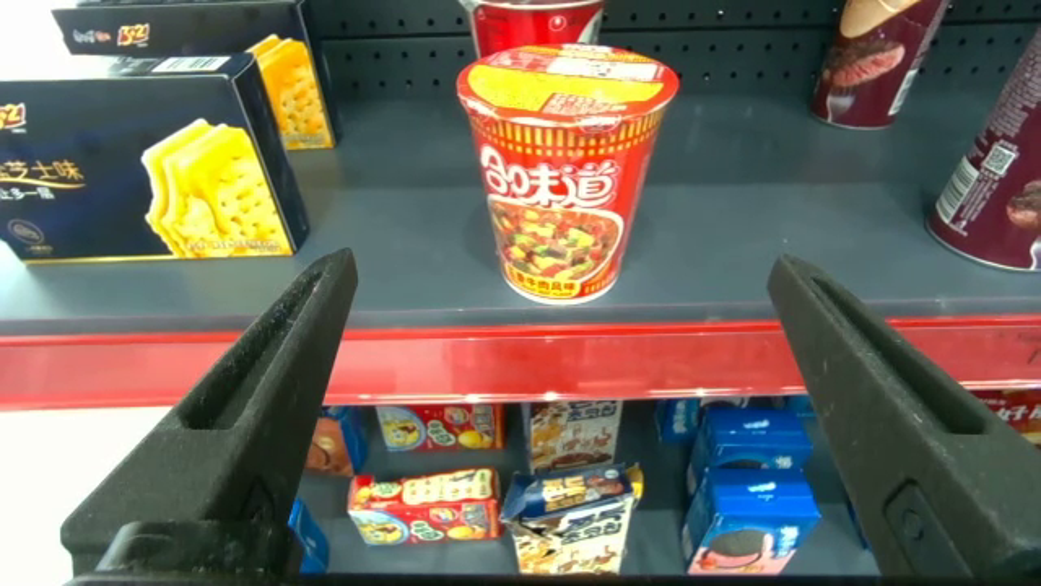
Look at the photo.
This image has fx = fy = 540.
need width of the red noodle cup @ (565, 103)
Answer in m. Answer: ~0.071 m
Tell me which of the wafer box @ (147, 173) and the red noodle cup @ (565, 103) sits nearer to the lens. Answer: The red noodle cup
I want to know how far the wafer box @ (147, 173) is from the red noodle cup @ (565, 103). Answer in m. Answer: ~0.203 m
